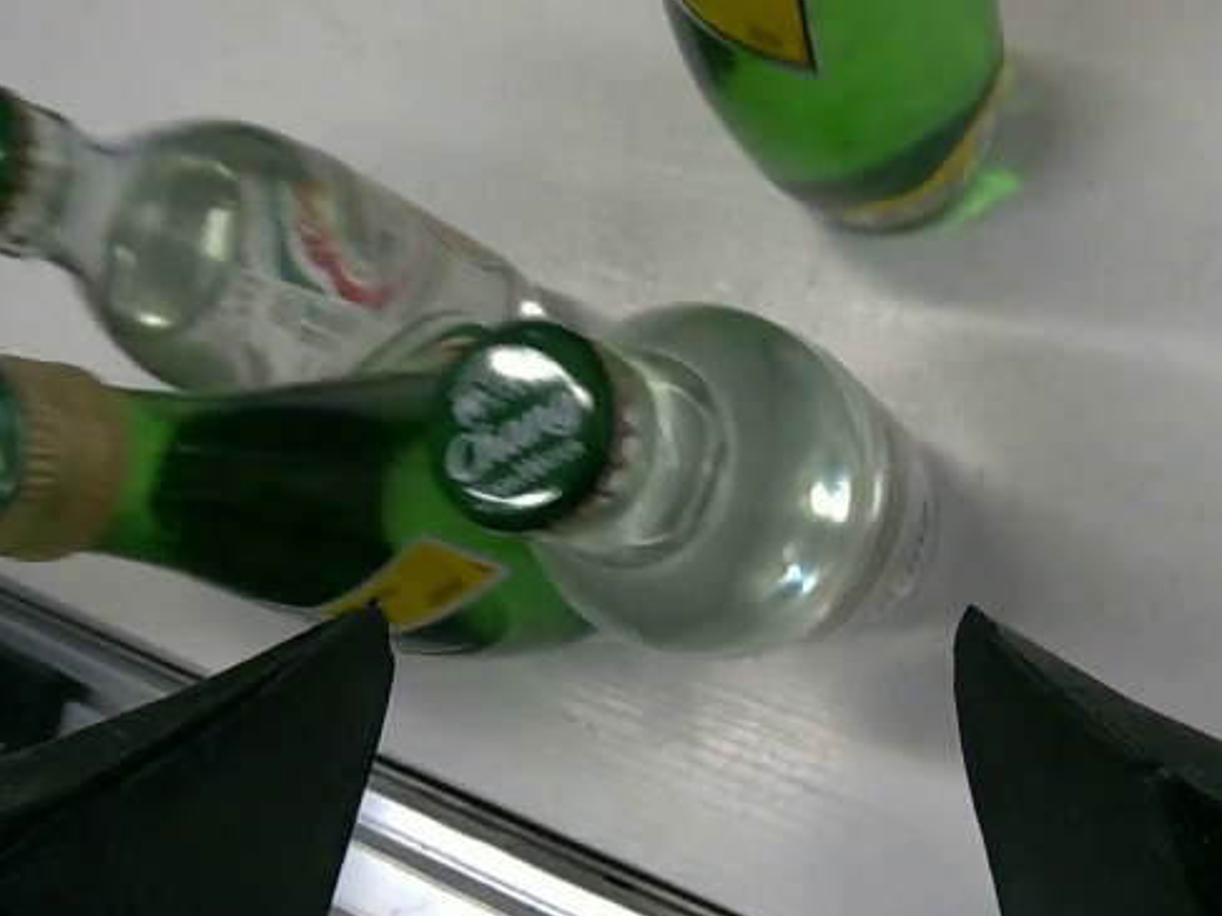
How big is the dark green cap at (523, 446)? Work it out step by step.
Actual size ≈ 2.6 cm
Opposite edges: (523, 322), (523, 530)
Size in the image = 530 - 322 = 208 px
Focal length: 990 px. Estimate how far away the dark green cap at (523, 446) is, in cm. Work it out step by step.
Distance from the camera = focal length × actual size / size in the image = 990 × 2.6 / 208 = 12.4 cm
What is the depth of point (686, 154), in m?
0.300
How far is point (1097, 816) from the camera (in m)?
0.095
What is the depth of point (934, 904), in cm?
25.4
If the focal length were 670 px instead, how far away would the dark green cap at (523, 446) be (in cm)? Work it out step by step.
Distance from the camera = focal length × actual size / size in the image = 670 × 2.6 / 208 = 8.4 cm
